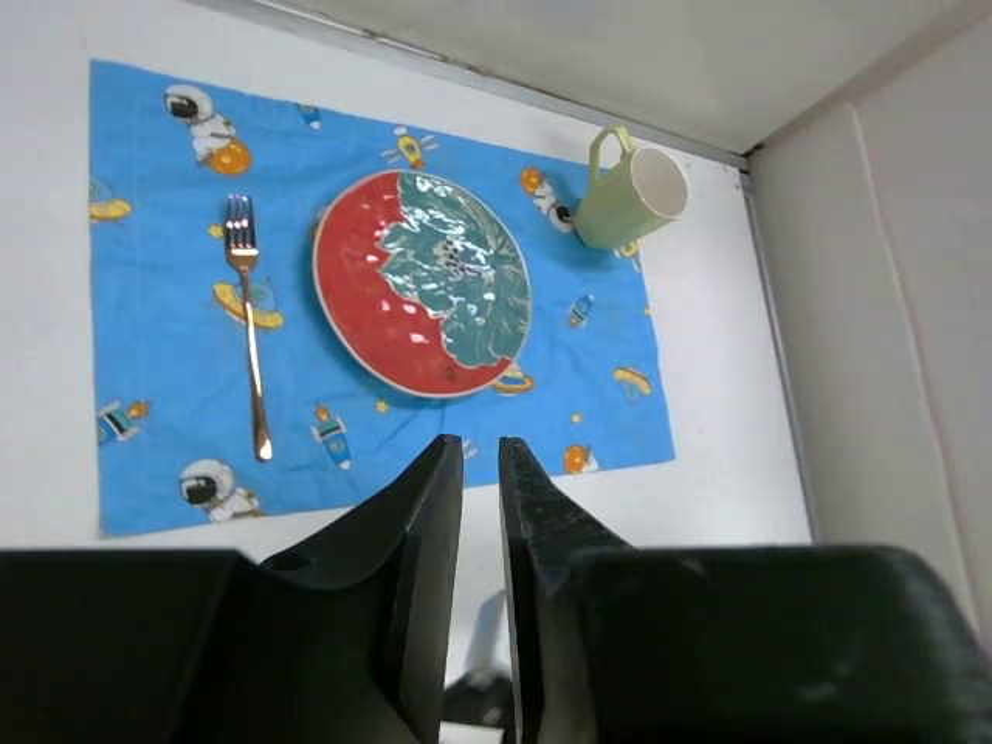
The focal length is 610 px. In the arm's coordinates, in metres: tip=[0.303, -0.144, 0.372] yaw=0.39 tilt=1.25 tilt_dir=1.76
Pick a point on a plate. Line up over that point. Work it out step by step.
Plate: pixel (422, 279)
Going straight down, the gripper lands at: (242, 528)
Gap right in the picture ~ 0.128 m
Gap up in the picture ~ 0.227 m
Picture right, in the arm's axes = (cos(yaw), sin(yaw)) = (cos(0.39), sin(0.39)) = (0.925, 0.380)
Picture up, in the arm's axes = (-sin(yaw), cos(yaw)) = (-0.380, 0.925)
Move = gap right * picture right + gap up * picture up = 0.128 * (0.925, 0.380) + 0.227 * (-0.380, 0.925) = (0.032, 0.259) m
New position = tip + move = (0.303, -0.144) + (0.032, 0.259) = (0.335, 0.115) m
Distance to move = sqrt(0.032**2 + 0.259**2) = 0.261 m
Lined up before moving (within 0.02 m)? 0.261 >= 0.02, so no
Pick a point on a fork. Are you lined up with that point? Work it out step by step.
Fork: pixel (239, 223)
Going straight down, the gripper lands at: (242, 528)
Gap right in the picture ~ -0.032 m
Gap up in the picture ~ 0.239 m
Picture right, in the arm's axes = (cos(yaw), sin(yaw)) = (cos(0.39), sin(0.39)) = (0.925, 0.380)
Picture up, in the arm's axes = (-sin(yaw), cos(yaw)) = (-0.380, 0.925)
Move = gap right * picture right + gap up * picture up = -0.032 * (0.925, 0.380) + 0.239 * (-0.380, 0.925) = (-0.120, 0.209) m
New position = tip + move = (0.303, -0.144) + (-0.120, 0.209) = (0.183, 0.065) m
Distance to move = sqrt((-0.120)**2 + 0.209**2) = 0.241 m
Lined up (within 0.02 m)? 0.241 >= 0.02, so no
